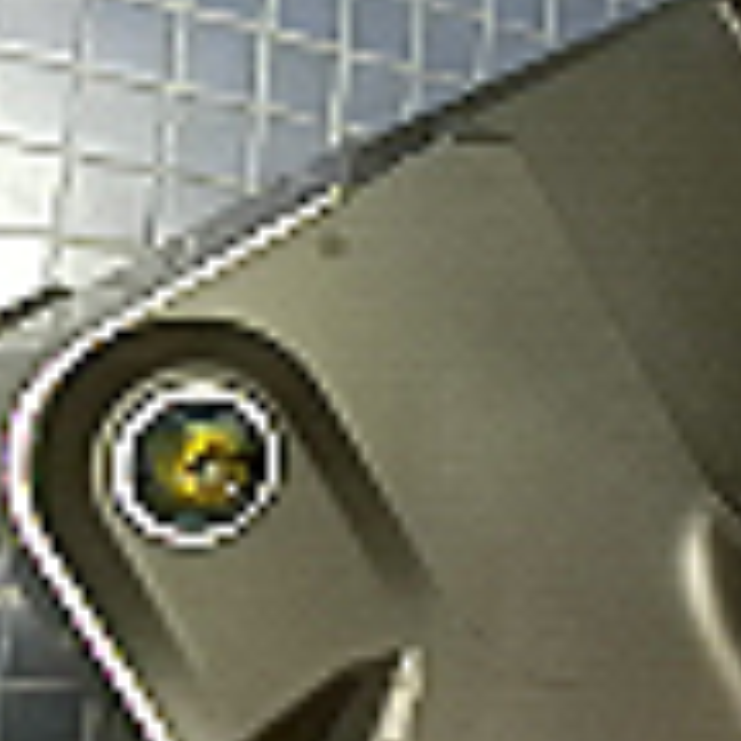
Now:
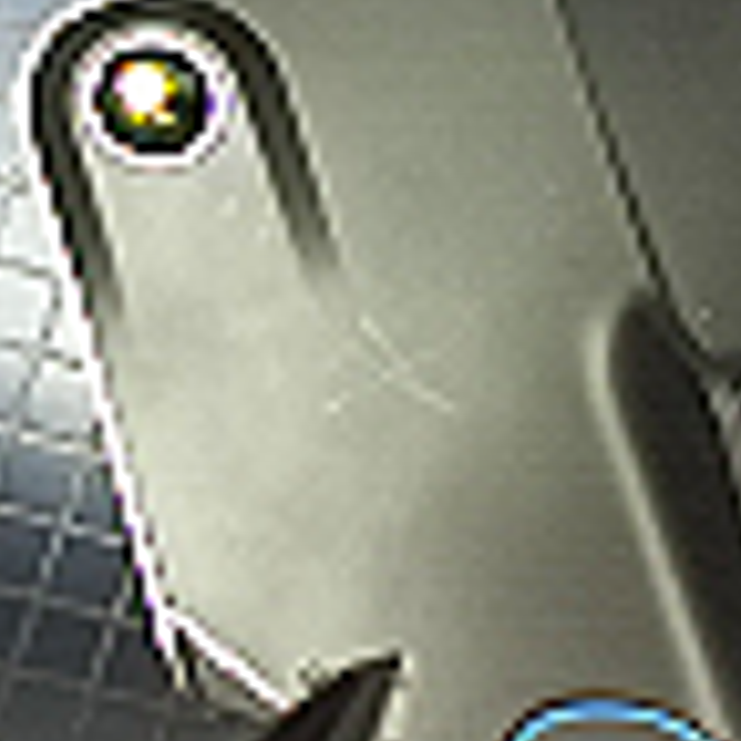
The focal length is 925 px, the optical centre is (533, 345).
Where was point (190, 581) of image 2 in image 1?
out of view
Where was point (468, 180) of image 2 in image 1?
[531, 445]
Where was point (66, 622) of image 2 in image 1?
out of view
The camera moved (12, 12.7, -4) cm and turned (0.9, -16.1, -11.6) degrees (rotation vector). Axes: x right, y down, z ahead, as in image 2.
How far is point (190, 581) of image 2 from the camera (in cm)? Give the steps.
Same point in image 1: out of view, so can't triangulate
Depth by eye ≈ 36.3 cm
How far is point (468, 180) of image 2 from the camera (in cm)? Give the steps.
Same point in image 1: (531, 445)
Lens distortion: small
Without the rotation = (531, 445) rotated by (-0.9, 16.1, 11.6) degrees = (773, 488)
Shift in y = 488 - 180 = 308 px
Pixels from centre = 488 - 345 = 143 px
Depth = (focal length · move down - pixels from centre · move ahead) / shift = (925 · 12.7 - 143 · (-4)) / 308 = (11747.5 - (-572)) / 308 = 12319.5 / 308 = 40.0 cm
